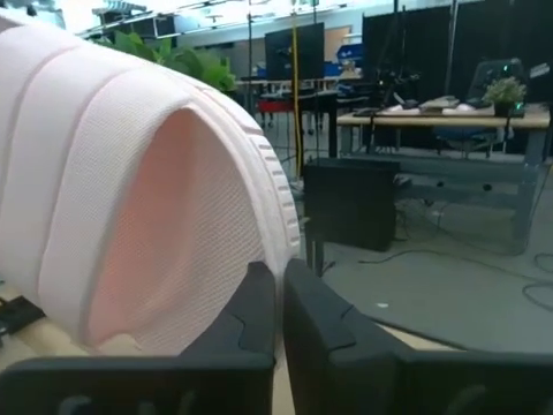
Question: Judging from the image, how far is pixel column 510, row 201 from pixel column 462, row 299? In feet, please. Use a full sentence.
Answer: The vector from pixel column 510, row 201 to pixel column 462, row 299 has a length of 4ft.

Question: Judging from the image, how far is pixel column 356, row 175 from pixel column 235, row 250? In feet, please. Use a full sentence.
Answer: The vector from pixel column 356, row 175 to pixel column 235, row 250 has a length of 8ft.

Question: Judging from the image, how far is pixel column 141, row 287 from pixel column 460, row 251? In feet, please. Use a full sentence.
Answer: The vector from pixel column 141, row 287 to pixel column 460, row 251 has a length of 9ft.

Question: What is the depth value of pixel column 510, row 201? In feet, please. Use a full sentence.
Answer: Along the camera's viewing axis, pixel column 510, row 201 is 9ft out.

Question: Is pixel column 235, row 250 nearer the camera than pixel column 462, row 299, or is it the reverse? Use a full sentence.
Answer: Pixel column 235, row 250 and pixel column 462, row 299 differ in depth, and the closer of them is pixel column 235, row 250.

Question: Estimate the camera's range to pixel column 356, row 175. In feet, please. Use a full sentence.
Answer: The camera is separated from pixel column 356, row 175 by 8ft.

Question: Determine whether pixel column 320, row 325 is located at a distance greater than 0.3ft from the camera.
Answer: no

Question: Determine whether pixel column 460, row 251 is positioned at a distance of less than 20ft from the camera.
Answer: yes

